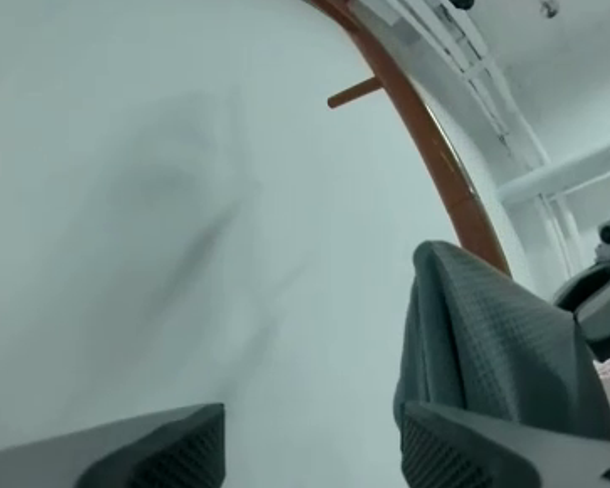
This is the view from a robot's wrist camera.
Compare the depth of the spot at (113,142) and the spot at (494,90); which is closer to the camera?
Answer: I'd say the spot at (113,142).
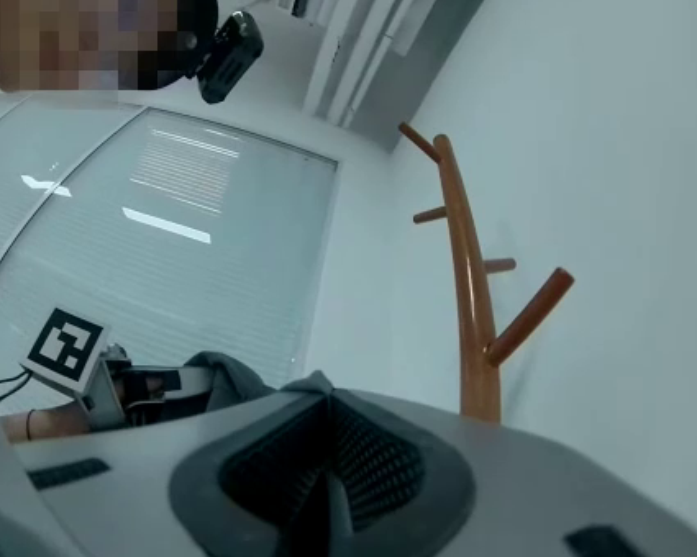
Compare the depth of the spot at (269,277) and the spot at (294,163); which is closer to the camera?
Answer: I'd say the spot at (269,277).
